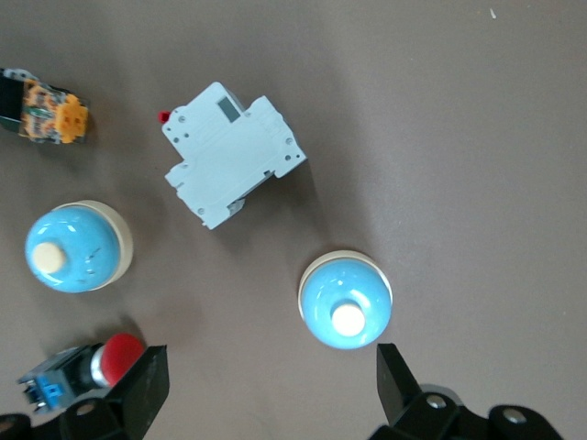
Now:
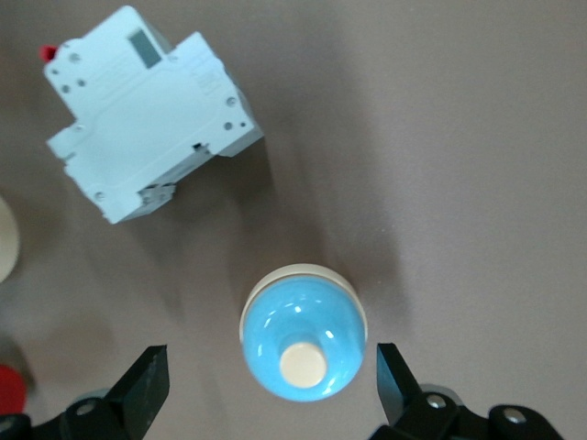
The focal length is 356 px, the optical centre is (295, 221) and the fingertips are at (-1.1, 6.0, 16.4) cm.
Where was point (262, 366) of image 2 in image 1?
[318, 324]
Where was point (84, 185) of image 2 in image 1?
[190, 204]
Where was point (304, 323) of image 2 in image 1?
[346, 292]
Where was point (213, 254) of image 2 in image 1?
[274, 246]
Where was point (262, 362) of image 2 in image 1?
[318, 321]
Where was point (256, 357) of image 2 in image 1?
[313, 318]
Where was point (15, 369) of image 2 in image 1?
[134, 337]
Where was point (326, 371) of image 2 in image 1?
[364, 324]
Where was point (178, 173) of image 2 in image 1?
[250, 190]
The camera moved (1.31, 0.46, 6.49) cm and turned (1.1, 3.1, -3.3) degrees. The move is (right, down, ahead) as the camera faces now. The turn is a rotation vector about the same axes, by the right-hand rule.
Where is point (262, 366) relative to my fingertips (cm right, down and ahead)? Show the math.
In image 1: (318, 324)
Lens distortion: small
Corrected for the turn = (318, 324) rotated by (-1.1, -3.1, 3.3) degrees = (293, 332)
Disparity in y = 332 − 366 = -34 px
Pixels from centre = 332 − 221 = 111 px
Depth = (focal length × move down − pixels from centre × move ahead) / disparity = (356 × 0.46 − 111 × 6.49) / (-34) = (163.76 − 720.39) / (-34) = -556.63 / (-34) = 16.4 cm
Right of the camera = (x − centre x) × depth / focal length = (262 − 295) × 16.4 / 356 = -1.5 cm
Down from the camera = (y − centre y) × depth / focal length = (366 − 221) × 16.4 / 356 = 6.7 cm
Offset = (right, down, depth) − fingertips = (-1.5, 6.7, 16.4) − (-1.1, 6.0, 16.4) = (-0.4, 0.7, 0.0) cm
Between the fingers? yes
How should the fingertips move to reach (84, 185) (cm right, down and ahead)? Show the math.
In image 1: (190, 204)
Lens distortion: small
Corrected for the turn = (190, 204) rotated by (-1.1, -3.1, 3.3) degrees = (170, 204)
Disparity in x = 170 − 84 = 86 px
Pixels from centre = 170 − 295 = -125 px
Depth = (focal length × move right − pixels from centre × move ahead) / disparity = (356 × 1.31 − (-125) × 6.49) / 86 = (466.36 − (-811.25)) / 86 = 1277.61 / 86 = 14.9 cm
Right of the camera = (x − centre x) × depth / focal length = (84 − 295) × 14.9 / 356 = -8.8 cm
Down from the camera = (y − centre y) × depth / focal length = (185 − 221) × 14.9 / 356 = -1.5 cm
Offset = (right, down, depth) − fingertips = (-8.8, -1.5, 14.9) − (-1.1, 6.0, 16.4) = (-7.7, -7.5, -1.5) cm
Between the fingers? no
